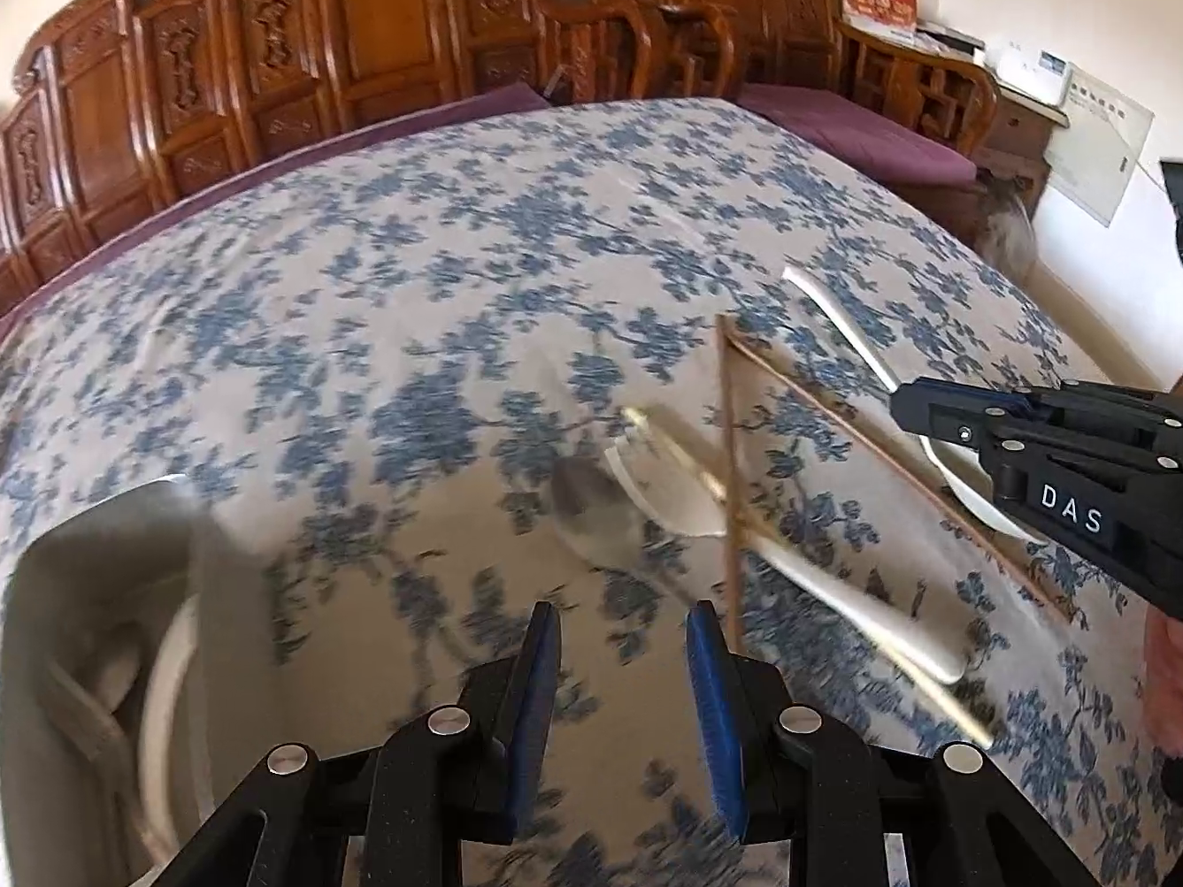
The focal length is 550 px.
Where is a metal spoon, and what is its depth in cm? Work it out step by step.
Pixel: (599, 524)
Edges: (586, 561), (642, 518)
Size in the image = sqrt((642 - 586)**2 + (561 - 518)**2) = 71 px
Physical size ~ 2.6 cm
Distance = focal length * physical size / size in the image = 550 * 2.6 / 71 = 20.1 cm
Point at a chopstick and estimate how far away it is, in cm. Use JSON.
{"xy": [815, 401], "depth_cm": 23.4}
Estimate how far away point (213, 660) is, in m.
0.111
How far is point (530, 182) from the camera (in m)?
0.377
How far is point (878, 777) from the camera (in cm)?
6.8
